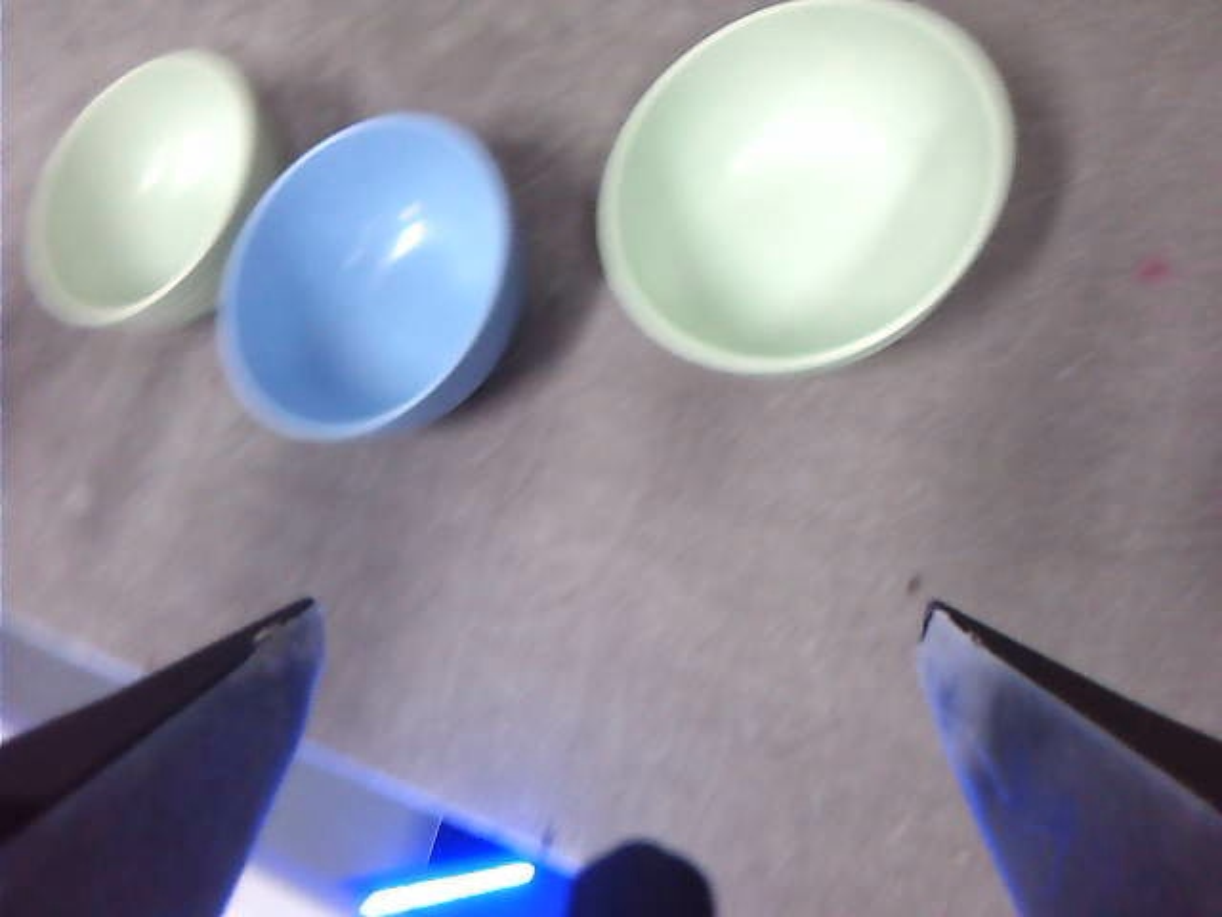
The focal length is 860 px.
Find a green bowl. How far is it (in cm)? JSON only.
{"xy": [808, 176], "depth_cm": 34.7}
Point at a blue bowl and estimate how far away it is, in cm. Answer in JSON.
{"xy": [371, 291], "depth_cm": 40.8}
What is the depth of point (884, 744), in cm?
29.3
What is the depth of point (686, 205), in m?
0.35
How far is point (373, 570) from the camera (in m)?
0.38
